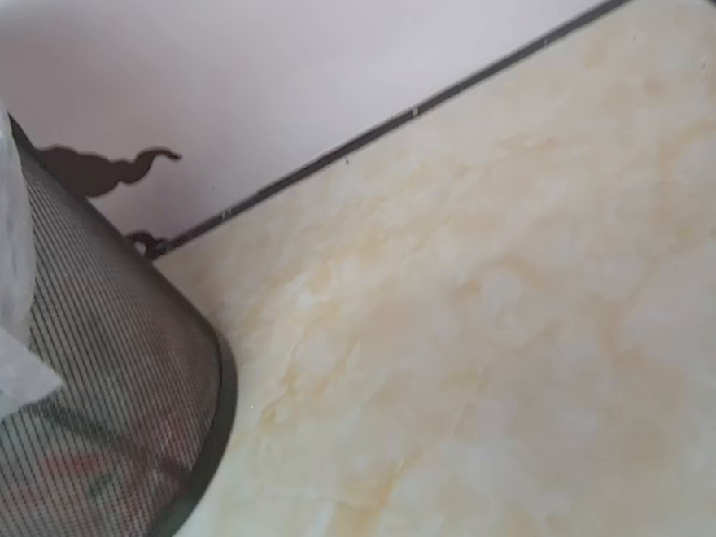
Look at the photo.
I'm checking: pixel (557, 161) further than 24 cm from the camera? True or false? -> True
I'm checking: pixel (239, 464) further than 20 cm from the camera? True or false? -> True
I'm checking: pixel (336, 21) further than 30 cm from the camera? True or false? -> True
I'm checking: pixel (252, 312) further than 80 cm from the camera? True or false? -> False
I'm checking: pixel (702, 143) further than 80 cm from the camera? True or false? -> False
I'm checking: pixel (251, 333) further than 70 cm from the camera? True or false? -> False
